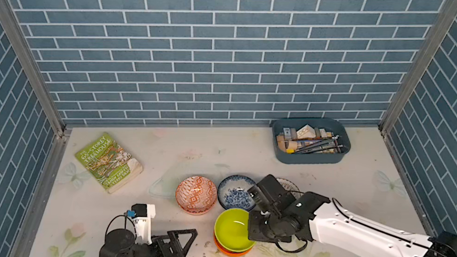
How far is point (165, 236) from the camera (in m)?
0.843
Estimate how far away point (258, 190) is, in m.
0.699
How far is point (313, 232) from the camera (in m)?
0.598
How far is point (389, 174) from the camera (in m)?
1.108
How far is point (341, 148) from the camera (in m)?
1.144
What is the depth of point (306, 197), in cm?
66.9
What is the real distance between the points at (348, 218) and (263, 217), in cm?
24.5
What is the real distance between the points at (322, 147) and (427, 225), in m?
0.387
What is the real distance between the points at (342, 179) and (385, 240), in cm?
61.5
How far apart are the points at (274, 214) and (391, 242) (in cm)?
25.1
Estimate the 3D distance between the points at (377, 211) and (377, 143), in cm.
30.6
